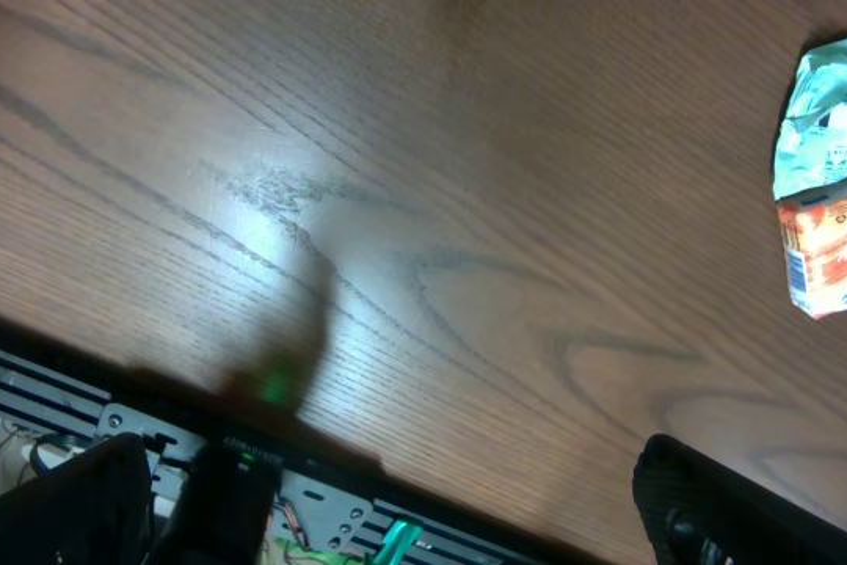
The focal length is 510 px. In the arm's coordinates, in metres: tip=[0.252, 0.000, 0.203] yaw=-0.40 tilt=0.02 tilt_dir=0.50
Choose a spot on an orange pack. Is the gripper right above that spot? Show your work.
Orange pack: at (833, 217)
Where the gripper would land: (384, 179)
Offset right in the image ≈ 0.243 m
Offset up in the image ≈ -0.011 m
Image right, in the arm's axes = (cos(yaw), sin(yaw)) = (cos(-0.40), sin(-0.40)) = (0.921, -0.389)
Image up, in the arm's axes = (-sin(yaw), cos(yaw)) = (0.389, 0.921)
Move = offset right · image right + offset up · image up = 0.243 · (0.921, -0.389) + (-0.011) · (0.389, 0.921) = (0.220, -0.105) m
Goal = tip + move = (0.252, 0.000) + (0.220, -0.105) = (0.472, -0.105) m
Distance to move = √(0.220² + (-0.105)²) = 0.244 m
Lined up (within 0.02 m)? 0.244 ≥ 0.02, so no
